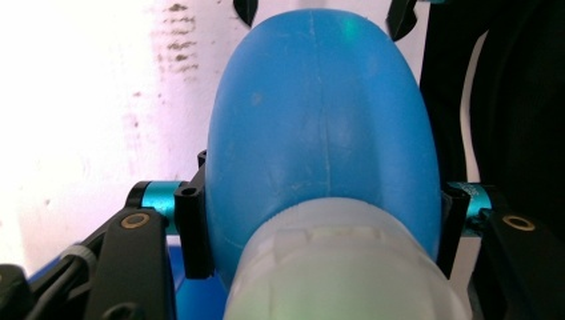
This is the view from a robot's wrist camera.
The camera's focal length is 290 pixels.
From the camera's viewpoint, is the surface at (369, 88) closer in than the surface at (28, 23)? Answer: Yes
From the camera's viewpoint, is the surface at (77, 239) closer in than the surface at (396, 123)? Answer: No
From the camera's viewpoint, is the surface at (511, 228) closer in than the surface at (137, 42)? Answer: Yes
From where this photo was taken, how far away is the surface at (376, 52), in millimetres? Use a full sentence. Answer: Seen from the camera, the surface at (376, 52) lies at a depth of 83 millimetres.
Now find how far the surface at (137, 42) is from the surface at (396, 123). (Unit: millimetres) Use a full sentence. Answer: distance from the surface at (396, 123) to the surface at (137, 42) is roughly 287 millimetres
